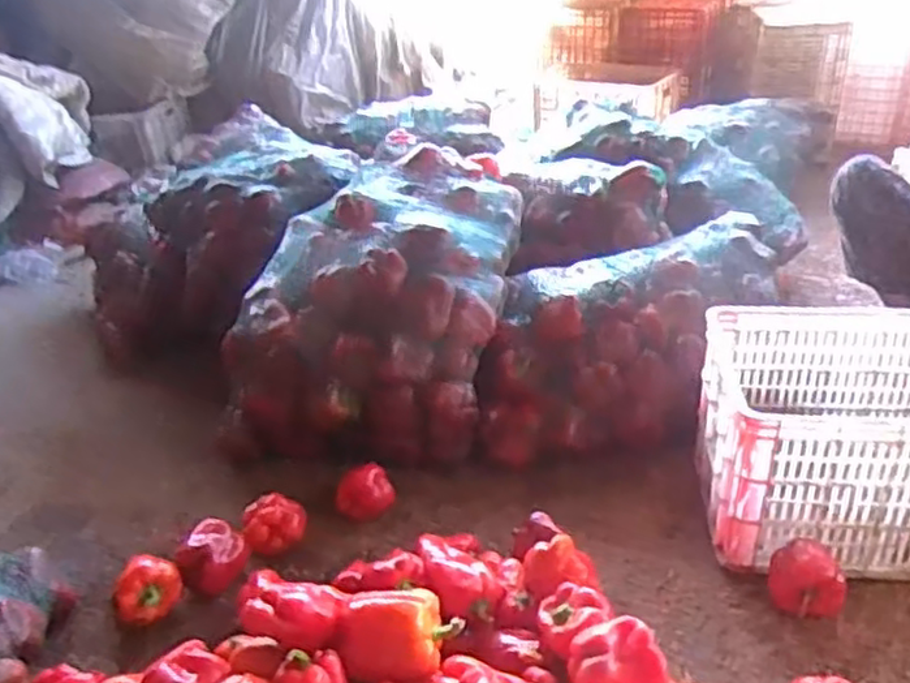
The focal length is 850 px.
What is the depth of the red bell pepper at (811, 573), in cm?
121.7
